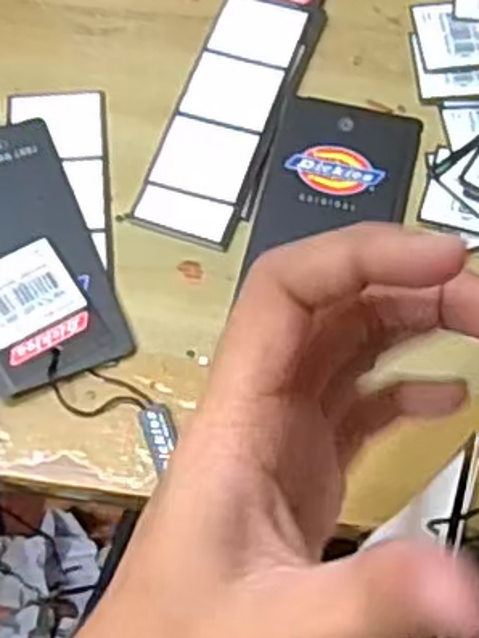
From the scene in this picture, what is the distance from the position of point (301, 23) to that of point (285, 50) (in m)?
0.02

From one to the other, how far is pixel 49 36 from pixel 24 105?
3.7 cm

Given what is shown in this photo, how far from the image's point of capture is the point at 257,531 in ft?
0.57

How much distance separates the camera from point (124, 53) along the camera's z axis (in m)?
0.38

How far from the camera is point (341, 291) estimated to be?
0.591 feet

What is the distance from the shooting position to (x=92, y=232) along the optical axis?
0.35 metres

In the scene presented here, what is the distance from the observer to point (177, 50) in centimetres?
38.3

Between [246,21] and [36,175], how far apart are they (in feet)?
0.35

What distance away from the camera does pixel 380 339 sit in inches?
8.25

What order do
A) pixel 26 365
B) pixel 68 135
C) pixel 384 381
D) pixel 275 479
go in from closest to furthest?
pixel 275 479 → pixel 384 381 → pixel 26 365 → pixel 68 135

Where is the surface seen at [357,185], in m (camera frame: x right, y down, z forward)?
(0.045, -0.051, 0.348)

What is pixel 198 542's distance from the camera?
174 mm

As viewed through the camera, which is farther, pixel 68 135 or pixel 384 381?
pixel 68 135

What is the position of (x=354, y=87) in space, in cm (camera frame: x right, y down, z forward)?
(4.7, -9.4, 37.1)

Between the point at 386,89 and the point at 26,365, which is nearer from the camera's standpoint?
the point at 26,365

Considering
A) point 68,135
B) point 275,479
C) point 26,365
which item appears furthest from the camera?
point 68,135

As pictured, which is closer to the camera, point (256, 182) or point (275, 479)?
point (275, 479)

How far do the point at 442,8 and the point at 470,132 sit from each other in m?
0.06

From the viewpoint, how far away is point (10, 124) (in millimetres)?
371

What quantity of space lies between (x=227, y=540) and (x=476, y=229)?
0.668ft

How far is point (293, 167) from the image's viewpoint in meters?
0.35

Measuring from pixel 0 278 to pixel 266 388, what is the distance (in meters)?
0.18

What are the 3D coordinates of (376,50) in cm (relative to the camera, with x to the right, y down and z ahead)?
(5.7, -11.1, 37.9)
